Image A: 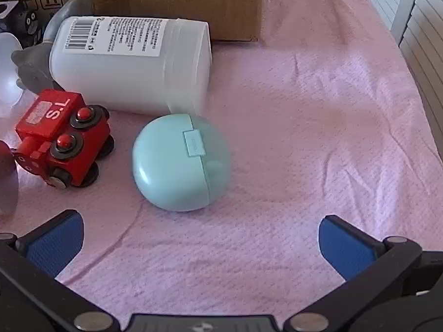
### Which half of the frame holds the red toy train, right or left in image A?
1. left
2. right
1.

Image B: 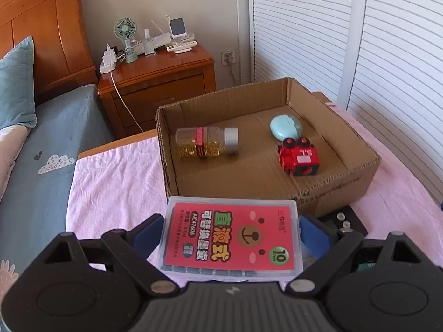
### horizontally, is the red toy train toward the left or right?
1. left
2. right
2.

